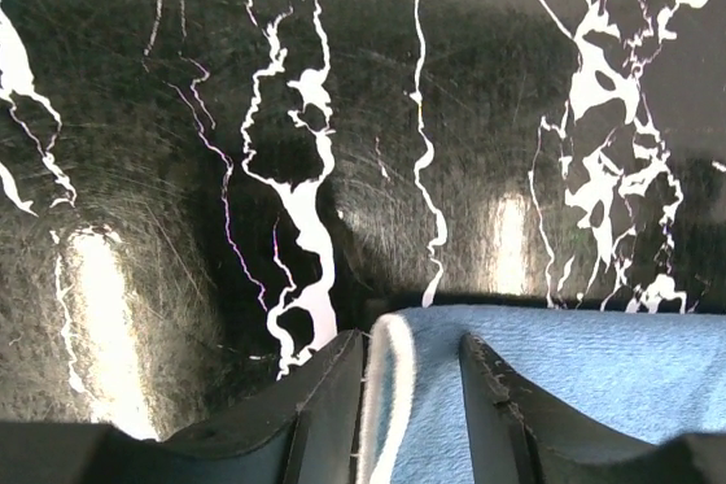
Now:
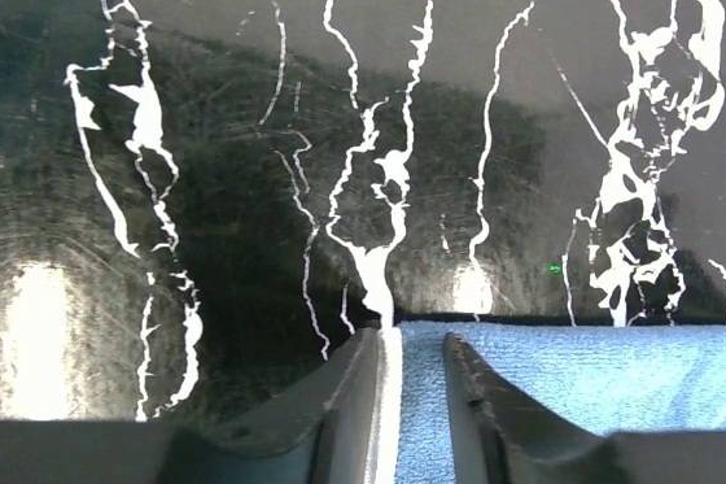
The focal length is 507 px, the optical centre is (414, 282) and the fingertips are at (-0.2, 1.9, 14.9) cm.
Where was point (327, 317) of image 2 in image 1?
[258, 262]
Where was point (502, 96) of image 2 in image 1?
out of view
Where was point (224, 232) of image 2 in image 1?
[127, 181]
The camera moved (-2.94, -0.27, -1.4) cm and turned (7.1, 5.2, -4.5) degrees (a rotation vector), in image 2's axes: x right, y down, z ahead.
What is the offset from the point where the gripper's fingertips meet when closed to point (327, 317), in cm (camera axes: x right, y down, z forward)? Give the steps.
Same point in image 1: (258, 262)
Lens distortion: small
Corrected for the turn = (258, 262) rotated by (-7.1, -5.2, 4.5) degrees = (205, 311)
Shift in x = 205 - 327 = -122 px
Pixels from centre = 205 - 414 = -209 px
Depth = (focal length * move right - pixels from centre * move ahead) / shift = (507 * (-2.94) - (-209) * (-1.4)) / (-122) = (-1490.58 - 292.6) / (-122) = -1783.18 / (-122) = 14.6 cm
Right of the camera = (x - centre x) * depth / focal length = (327 - 414) * 14.6 / 507 = -2.5 cm
Down from the camera = (y - centre y) * depth / focal length = (317 - 282) * 14.6 / 507 = 1.0 cm
Offset = (right, down, depth) - fingertips = (-2.5, 1.0, 14.6) - (-0.2, 1.9, 14.9) = (-2.3, -0.9, -0.3) cm
Between the fingers? maybe
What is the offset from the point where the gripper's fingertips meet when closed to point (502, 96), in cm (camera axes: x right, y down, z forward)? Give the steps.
Same point in image 1: out of view, so can't triangulate
Estimated depth: about 15.8 cm
Right of the camera = (x - centre x) * depth / focal length = (502 - 414) * 15.8 / 507 = 2.7 cm
Down from the camera = (y - centre y) * depth / focal length = (96 - 282) * 15.8 / 507 = -5.8 cm
Offset = (right, down, depth) - fingertips = (2.7, -5.8, 15.8) - (-0.2, 1.9, 14.9) = (2.9, -7.7, 0.9) cm
Between the fingers? no
